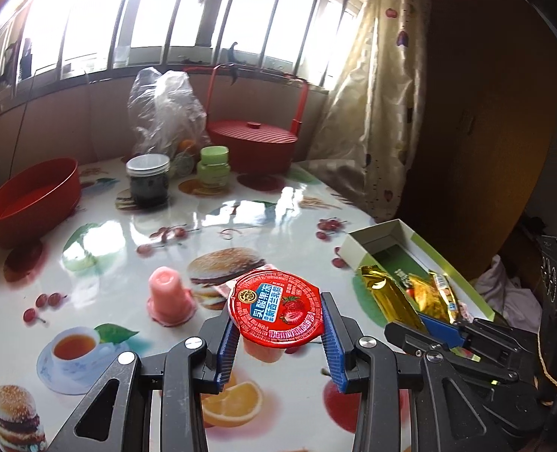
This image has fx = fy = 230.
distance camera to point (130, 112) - 0.353 m
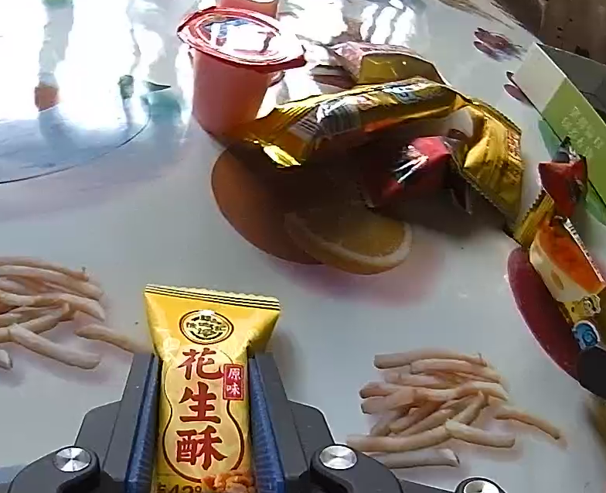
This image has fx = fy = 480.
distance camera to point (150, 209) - 0.157 m
